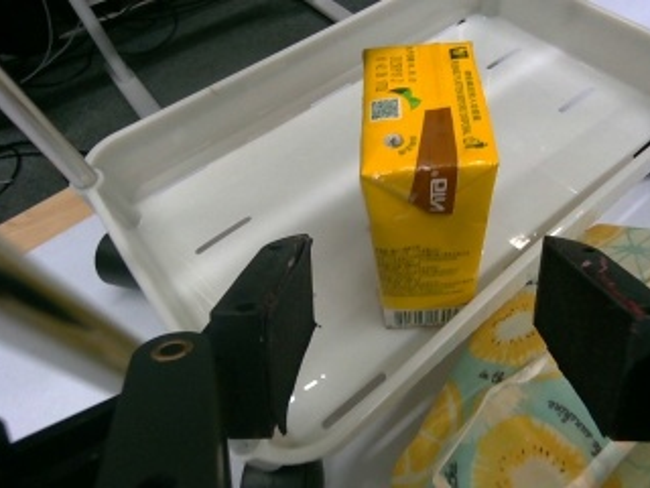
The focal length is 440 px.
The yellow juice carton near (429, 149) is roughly 4 centimeters across.
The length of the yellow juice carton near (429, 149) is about 12 centimeters.
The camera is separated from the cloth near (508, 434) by 17 centimeters.
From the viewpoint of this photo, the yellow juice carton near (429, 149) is 13 centimeters away.
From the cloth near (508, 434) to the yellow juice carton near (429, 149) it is 12 centimeters.
